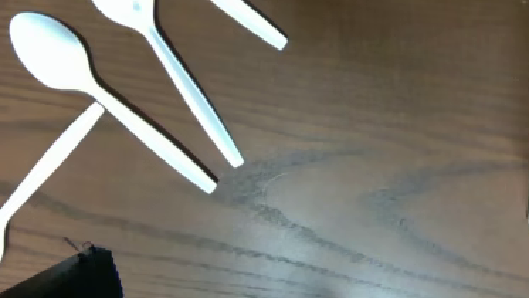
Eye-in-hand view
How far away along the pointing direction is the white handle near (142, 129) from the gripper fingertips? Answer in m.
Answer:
0.185 m
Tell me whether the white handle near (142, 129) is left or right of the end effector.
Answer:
left
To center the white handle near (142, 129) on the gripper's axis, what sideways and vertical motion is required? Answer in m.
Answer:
0.116 m to the left; 0.066 m down
